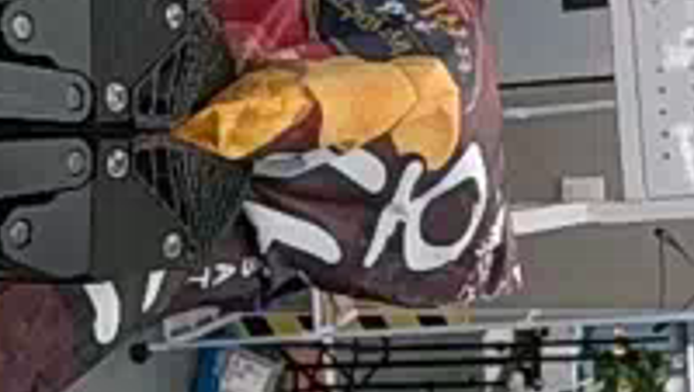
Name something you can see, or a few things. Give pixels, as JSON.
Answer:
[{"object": "dark red bag", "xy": [432, 216]}]

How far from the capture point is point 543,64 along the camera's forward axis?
2212 mm

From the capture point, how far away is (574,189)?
7.068 feet

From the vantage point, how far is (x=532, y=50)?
87.41 inches

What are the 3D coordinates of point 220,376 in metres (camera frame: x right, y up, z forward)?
(-0.357, -0.529, 2.412)

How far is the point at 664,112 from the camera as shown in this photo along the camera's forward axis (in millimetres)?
513

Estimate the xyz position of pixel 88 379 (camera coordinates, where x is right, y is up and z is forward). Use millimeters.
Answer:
(-611, -441, 2047)

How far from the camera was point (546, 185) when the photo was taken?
2.181m

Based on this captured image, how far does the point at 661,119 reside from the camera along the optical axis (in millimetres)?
514

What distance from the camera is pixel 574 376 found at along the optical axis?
13.970 ft

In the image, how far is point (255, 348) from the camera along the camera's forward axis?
2.589m

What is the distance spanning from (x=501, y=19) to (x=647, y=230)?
77.7 cm
